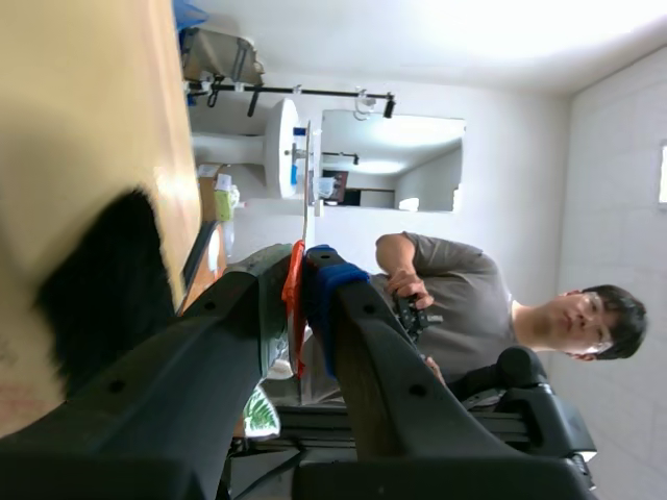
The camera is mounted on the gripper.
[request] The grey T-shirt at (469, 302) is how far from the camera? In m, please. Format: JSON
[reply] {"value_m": 0.98}
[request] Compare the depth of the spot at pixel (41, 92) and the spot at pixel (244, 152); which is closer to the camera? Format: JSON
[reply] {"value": "spot at pixel (41, 92)"}
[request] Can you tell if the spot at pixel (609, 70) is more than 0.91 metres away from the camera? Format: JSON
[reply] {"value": true}
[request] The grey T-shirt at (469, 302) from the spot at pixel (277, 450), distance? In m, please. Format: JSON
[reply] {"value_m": 0.54}
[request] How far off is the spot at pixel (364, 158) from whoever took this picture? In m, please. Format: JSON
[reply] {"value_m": 2.64}
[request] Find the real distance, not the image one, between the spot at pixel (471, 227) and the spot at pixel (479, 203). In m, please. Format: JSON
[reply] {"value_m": 0.15}
